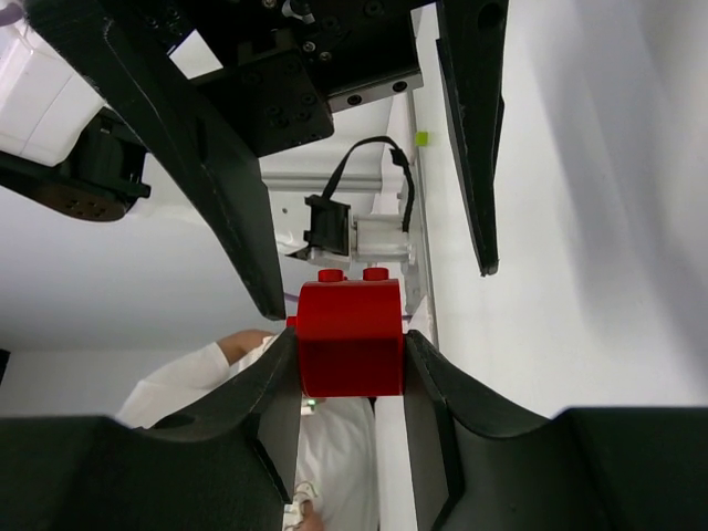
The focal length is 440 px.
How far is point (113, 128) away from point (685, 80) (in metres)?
0.412

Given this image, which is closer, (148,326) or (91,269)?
(91,269)

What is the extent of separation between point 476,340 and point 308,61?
0.849 ft

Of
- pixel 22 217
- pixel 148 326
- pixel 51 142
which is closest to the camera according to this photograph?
pixel 51 142

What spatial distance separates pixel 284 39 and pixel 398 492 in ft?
2.334

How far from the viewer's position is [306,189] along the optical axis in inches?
38.89

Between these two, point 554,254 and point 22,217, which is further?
point 22,217

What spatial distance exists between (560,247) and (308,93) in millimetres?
147

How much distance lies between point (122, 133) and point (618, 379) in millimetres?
420

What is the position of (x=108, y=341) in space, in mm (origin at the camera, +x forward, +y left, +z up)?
(2254, 1322, -367)

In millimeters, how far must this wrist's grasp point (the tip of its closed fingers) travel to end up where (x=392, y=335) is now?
23

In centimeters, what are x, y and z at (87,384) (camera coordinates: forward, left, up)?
(232.9, 148.2, -61.4)

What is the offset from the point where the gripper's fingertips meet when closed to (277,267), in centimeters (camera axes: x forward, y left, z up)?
(3.2, 3.2, 2.3)

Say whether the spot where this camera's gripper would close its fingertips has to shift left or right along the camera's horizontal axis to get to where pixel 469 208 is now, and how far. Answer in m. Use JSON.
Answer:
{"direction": "right", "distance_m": 0.039}

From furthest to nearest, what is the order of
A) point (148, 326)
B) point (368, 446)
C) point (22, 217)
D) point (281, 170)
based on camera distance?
point (148, 326) > point (22, 217) > point (368, 446) > point (281, 170)

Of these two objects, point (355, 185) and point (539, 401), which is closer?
point (539, 401)

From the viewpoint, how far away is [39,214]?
1230mm

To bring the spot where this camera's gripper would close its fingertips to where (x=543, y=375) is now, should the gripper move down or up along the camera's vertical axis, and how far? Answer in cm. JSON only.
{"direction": "down", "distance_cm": 3.7}

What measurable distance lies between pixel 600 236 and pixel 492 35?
4.35 inches

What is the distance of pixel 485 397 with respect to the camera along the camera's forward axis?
0.085 meters

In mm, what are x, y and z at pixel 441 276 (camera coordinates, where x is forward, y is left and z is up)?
(463, -85, -5)

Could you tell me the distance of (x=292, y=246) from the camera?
0.532 metres

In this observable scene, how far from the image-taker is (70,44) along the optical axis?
11.8 cm

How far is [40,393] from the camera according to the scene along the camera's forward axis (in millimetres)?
2306

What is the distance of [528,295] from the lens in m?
0.262

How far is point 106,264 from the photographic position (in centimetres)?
150.5

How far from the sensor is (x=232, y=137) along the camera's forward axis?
174 millimetres
